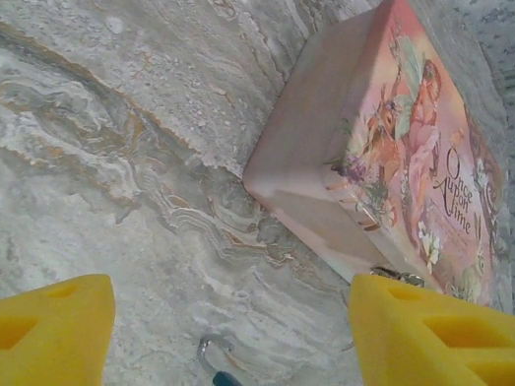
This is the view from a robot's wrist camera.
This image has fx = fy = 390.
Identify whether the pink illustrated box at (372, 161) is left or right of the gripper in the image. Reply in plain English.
It's right for the pink illustrated box at (372, 161).
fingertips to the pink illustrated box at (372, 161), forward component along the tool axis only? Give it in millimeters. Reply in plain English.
Close to 142 mm.
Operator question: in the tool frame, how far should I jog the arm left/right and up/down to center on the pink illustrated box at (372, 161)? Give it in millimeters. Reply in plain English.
Shift 87 mm to the right and 37 mm down.
